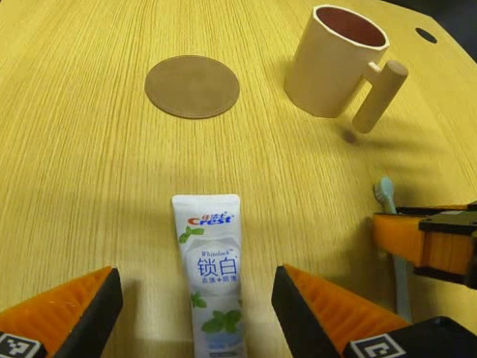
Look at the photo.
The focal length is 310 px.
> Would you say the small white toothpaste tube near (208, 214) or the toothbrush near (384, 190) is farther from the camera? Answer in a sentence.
I think the toothbrush.
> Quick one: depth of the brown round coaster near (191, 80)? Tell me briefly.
26.5 centimeters, roughly.
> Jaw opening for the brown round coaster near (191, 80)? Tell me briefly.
8.3 centimeters or so.
